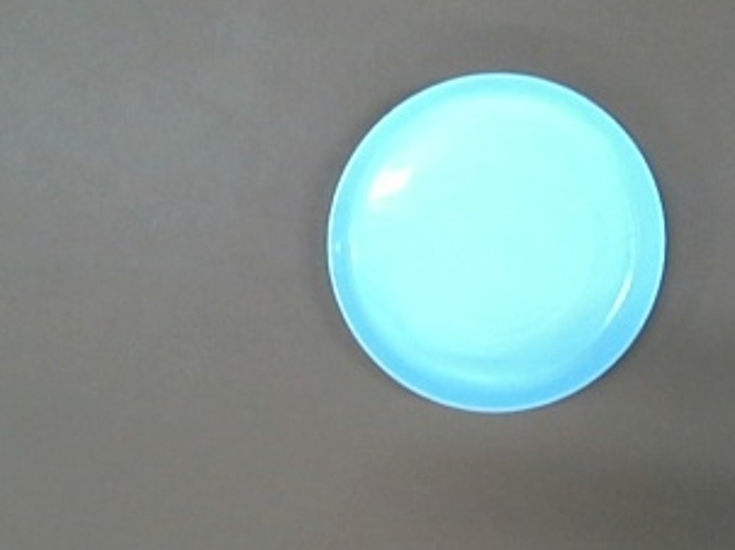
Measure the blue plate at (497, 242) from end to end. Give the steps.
True size ≈ 18.6 cm
Endpoints: (496, 74), (496, 412)
Apparent size = 412 - 74 = 338 px
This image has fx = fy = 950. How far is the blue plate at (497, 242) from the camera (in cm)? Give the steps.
Distance from the camera = focal length · true size / apparent size = 950 · 18.6 / 338 = 52.3 cm
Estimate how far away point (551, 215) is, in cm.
52.7
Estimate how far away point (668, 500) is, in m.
0.548
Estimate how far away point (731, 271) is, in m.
0.533
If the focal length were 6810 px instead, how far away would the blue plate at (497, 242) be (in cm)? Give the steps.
Distance from the camera = focal length · true size / apparent size = 6810 · 18.6 / 338 = 374.8 cm
